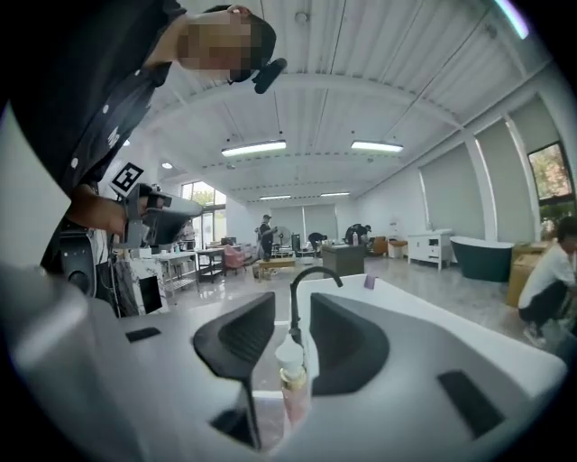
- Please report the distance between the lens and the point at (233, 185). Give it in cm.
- 447.7cm.
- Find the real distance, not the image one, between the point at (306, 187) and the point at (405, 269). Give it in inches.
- 167.8in.
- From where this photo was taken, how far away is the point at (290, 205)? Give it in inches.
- 254.8in.
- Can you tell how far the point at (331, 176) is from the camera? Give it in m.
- 4.382m.
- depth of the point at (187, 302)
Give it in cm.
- 175.1cm.
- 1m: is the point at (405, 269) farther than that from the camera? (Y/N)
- Y.
